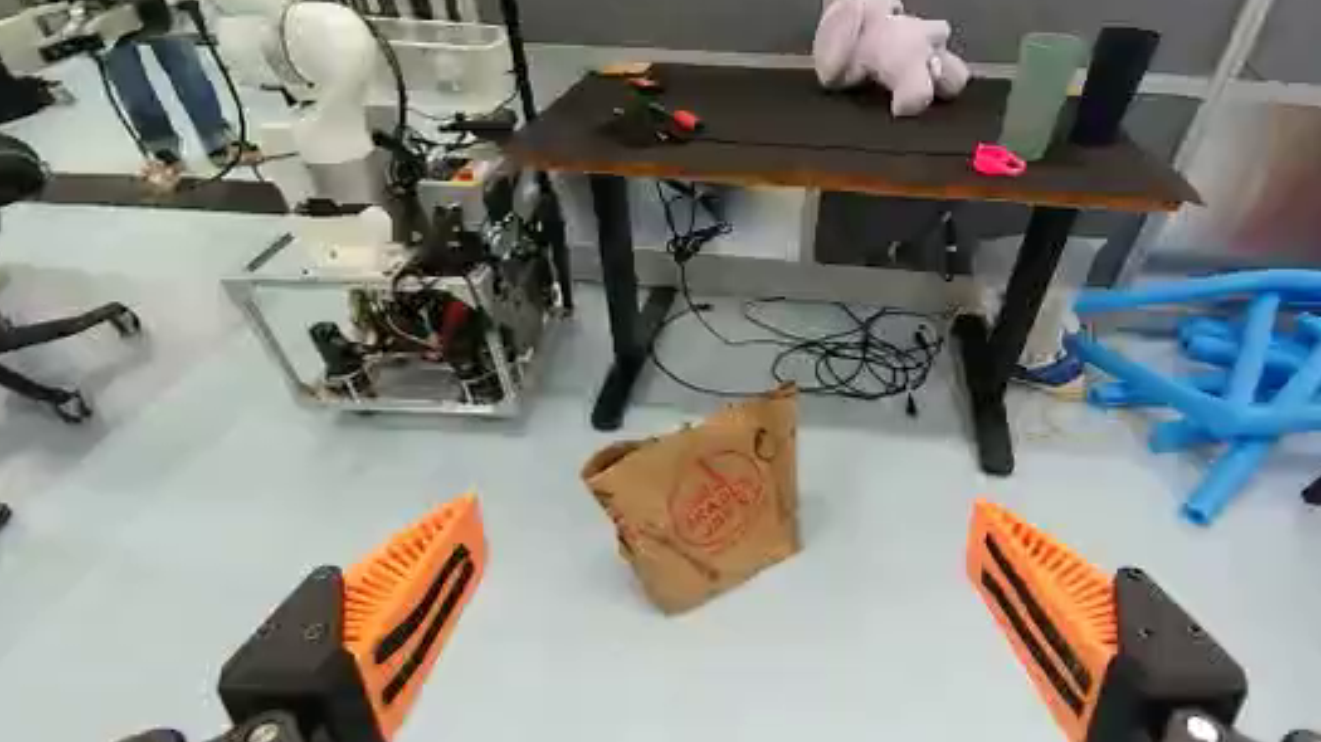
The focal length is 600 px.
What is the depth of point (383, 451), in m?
1.35
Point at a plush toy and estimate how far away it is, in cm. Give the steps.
Location: (894, 54)
Edge pixels: (820, 17), (955, 94)
Size in pixels = sqrt((955 - 820)**2 + (94 - 17)**2) = 155 px
True size ~ 30.6 cm
Distance = focal length * true size / size in pixels = 600 * 30.6 / 155 = 118.5 cm
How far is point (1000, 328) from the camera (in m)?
1.30
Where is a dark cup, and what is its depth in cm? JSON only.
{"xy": [1113, 89], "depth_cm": 96.9}
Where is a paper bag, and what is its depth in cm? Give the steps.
Location: (710, 509)
Edge pixels: (617, 539), (795, 477)
Size in pixels = sqrt((795 - 617)**2 + (539 - 477)**2) = 188 px
True size ~ 33.3 cm
Distance = focal length * true size / size in pixels = 600 * 33.3 / 188 = 106.3 cm
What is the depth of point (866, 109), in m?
1.16
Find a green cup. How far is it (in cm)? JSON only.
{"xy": [1037, 99], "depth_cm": 90.5}
